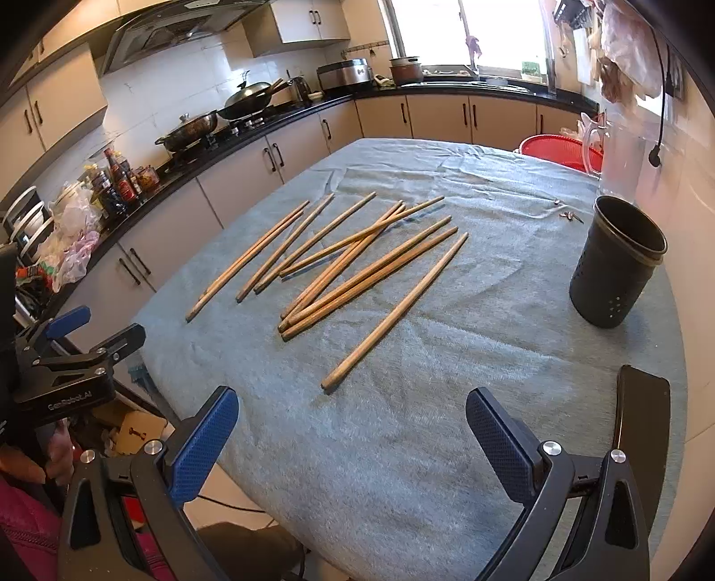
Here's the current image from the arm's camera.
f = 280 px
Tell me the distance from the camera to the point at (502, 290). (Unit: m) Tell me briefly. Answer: 0.234 metres, roughly.
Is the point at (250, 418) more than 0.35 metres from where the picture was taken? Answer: no
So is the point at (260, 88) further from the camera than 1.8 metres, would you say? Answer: no
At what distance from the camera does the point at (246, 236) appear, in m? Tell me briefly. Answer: The depth is 0.401 metres.
